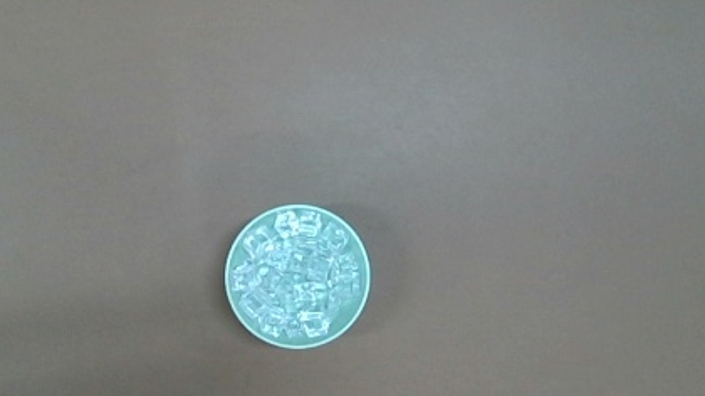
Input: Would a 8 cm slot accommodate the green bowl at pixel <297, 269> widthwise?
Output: no
